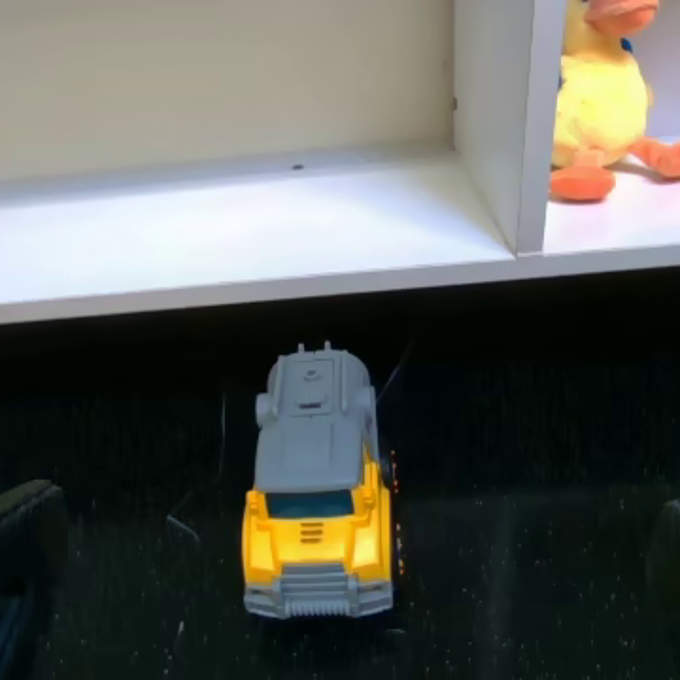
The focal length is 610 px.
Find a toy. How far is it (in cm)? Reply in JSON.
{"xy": [316, 512], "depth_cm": 22.4}
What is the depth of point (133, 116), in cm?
44.0
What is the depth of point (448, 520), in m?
0.280
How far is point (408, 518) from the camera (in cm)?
28.3
